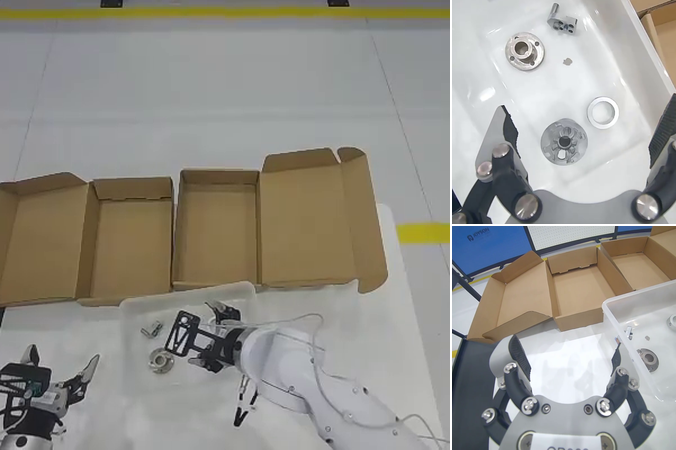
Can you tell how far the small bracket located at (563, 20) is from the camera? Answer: 229 mm.
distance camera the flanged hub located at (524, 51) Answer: 236 mm.
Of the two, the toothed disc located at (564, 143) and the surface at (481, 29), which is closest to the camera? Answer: The toothed disc located at (564, 143).
